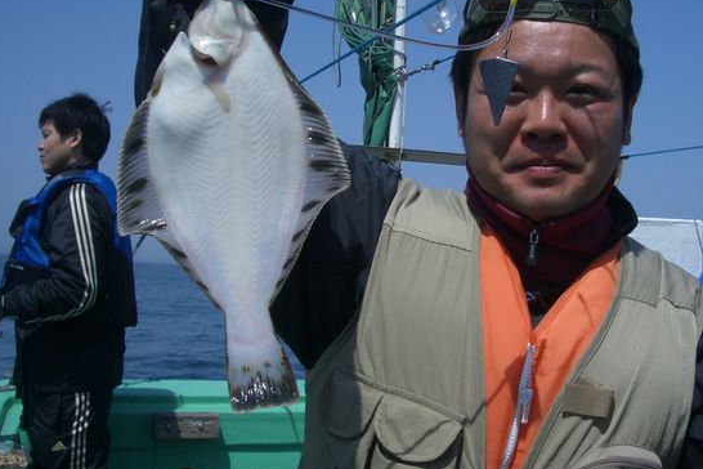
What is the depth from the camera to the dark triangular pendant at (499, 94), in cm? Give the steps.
Edges: (486, 59), (498, 124)
True span across the line of sight ≈ 14.5 cm
Span in the image = sqrt((498 - 486)^2 + (124 - 59)^2) = 66 px
Focal length ≈ 740 px
Depth = focal length * true span / span in the image = 740 * 14.5 / 66 = 162.6 cm
